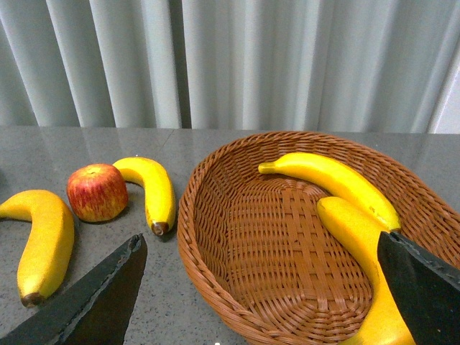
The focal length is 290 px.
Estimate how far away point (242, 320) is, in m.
0.170
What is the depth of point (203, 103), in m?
0.626
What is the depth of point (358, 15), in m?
0.541
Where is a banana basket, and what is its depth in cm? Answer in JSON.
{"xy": [262, 260], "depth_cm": 28.5}
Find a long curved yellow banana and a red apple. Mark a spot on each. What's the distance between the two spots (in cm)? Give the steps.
Long curved yellow banana: pixel (45, 258), depth ≈ 25.9 cm
Red apple: pixel (96, 187), depth ≈ 33.4 cm
Offset in the image plane ≈ 6.4 cm
Depth offset = 33.4 - 25.9 = 7.5 cm
Straight-line distance = √(offset in the image plane² + depth offset²) = √(6.4² + 7.5²) = 9.9 cm
